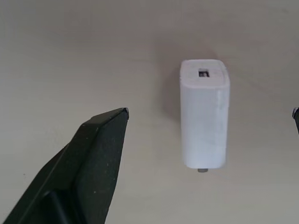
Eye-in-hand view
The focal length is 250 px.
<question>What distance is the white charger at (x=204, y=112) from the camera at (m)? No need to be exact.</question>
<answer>0.12 metres</answer>
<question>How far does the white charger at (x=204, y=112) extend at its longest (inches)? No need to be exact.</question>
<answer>2 inches</answer>
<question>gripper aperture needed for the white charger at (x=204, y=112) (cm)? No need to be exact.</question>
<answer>2 centimetres</answer>
